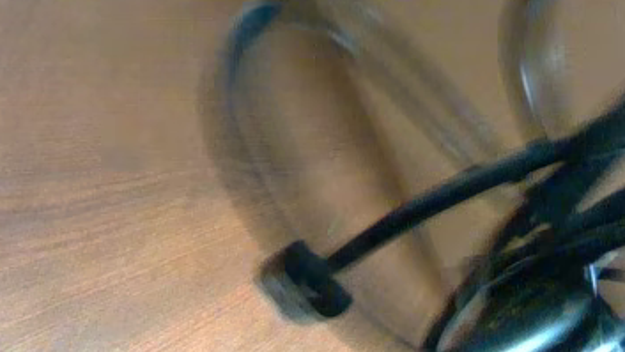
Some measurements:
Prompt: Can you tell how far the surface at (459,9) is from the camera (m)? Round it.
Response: 0.74

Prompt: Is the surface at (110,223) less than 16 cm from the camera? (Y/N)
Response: N

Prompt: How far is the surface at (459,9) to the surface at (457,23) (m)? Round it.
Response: 0.02

